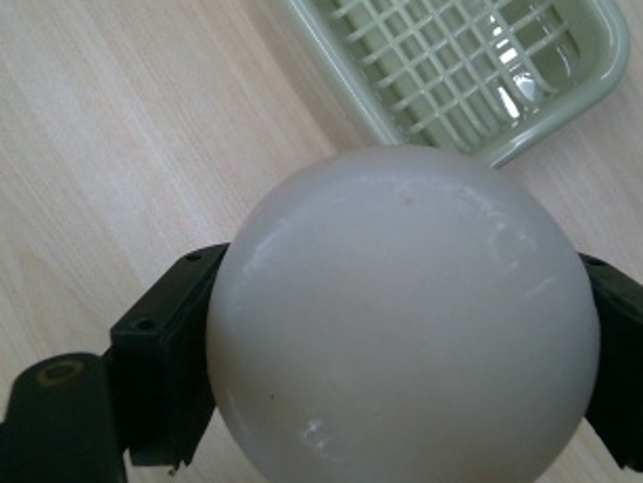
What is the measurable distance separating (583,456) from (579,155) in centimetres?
11.9

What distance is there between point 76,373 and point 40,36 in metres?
0.174

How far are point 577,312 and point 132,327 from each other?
69 mm

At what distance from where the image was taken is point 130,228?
0.186 m

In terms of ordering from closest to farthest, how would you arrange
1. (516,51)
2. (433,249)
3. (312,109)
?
(433,249)
(516,51)
(312,109)

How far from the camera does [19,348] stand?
7.67 inches

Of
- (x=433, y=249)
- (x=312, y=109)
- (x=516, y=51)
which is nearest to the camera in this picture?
(x=433, y=249)

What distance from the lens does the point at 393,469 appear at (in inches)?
2.76

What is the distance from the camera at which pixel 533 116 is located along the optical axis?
0.459ft

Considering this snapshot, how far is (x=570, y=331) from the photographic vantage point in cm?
7.0

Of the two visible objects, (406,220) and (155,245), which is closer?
(406,220)

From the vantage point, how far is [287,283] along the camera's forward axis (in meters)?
0.071

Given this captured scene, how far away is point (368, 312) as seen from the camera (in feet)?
0.224

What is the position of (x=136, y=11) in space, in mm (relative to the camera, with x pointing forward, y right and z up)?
(180, -73, 91)

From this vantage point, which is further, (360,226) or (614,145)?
(614,145)

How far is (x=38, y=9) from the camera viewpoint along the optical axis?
0.602 feet

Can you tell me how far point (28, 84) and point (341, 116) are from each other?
12.7 centimetres

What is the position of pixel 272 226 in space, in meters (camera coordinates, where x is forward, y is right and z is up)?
(0.072, -0.008, 0.002)

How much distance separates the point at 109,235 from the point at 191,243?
1.34 inches

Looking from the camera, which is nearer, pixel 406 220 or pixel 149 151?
pixel 406 220

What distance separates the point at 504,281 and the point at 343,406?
0.103 ft

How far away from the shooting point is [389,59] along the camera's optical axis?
0.519 feet

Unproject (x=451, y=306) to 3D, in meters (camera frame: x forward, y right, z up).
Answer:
(0.067, 0.020, -0.010)
